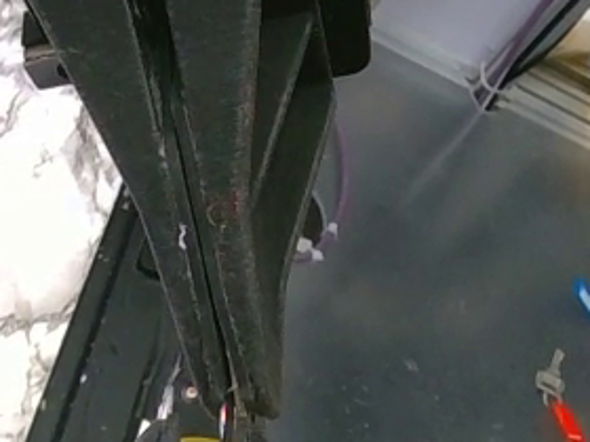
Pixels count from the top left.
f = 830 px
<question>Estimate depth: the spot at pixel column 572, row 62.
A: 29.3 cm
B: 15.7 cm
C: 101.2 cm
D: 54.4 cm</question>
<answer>C</answer>
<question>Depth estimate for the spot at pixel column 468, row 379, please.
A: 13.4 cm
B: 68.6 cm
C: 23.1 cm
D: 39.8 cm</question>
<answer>B</answer>
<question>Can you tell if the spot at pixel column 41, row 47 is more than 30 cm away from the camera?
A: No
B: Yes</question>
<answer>A</answer>
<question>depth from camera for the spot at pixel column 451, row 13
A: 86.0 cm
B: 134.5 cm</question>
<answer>A</answer>
